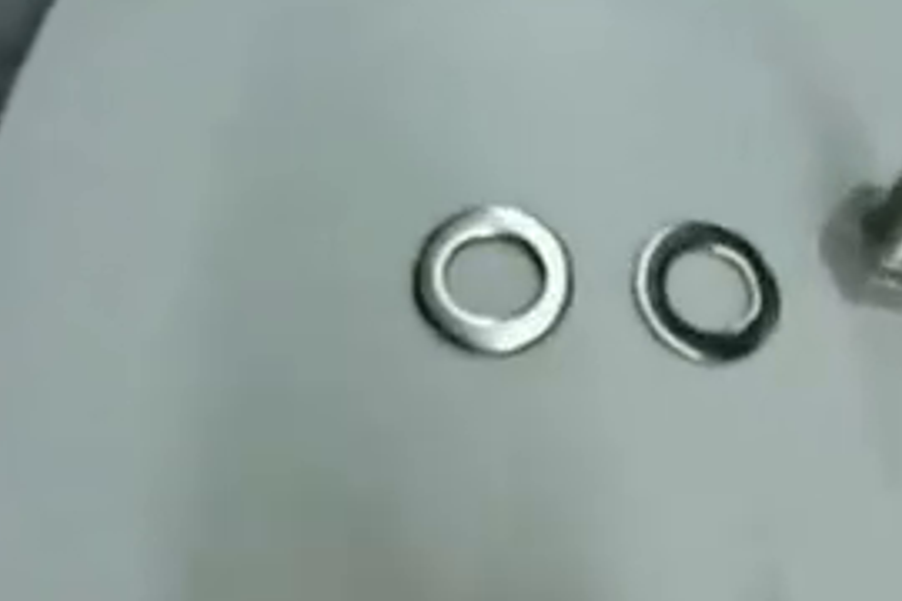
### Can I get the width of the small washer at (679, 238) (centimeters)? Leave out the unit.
3.5

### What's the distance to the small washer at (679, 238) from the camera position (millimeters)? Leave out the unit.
160

